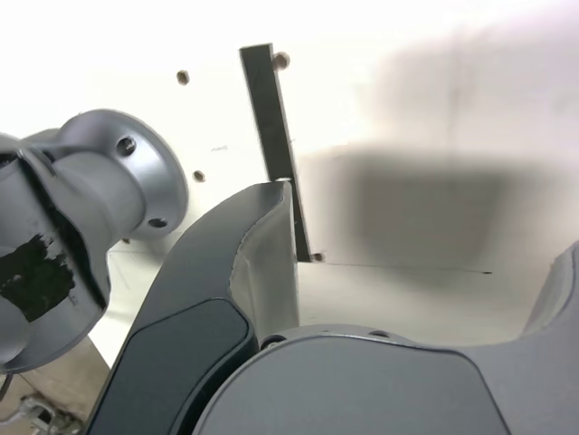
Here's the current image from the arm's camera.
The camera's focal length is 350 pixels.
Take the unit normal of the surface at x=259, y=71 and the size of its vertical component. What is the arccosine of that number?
About 0 degrees
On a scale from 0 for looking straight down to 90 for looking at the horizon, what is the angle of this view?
About 37 degrees
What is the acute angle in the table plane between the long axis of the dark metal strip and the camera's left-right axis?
About 79 degrees
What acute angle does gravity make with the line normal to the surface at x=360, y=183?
About 0 degrees
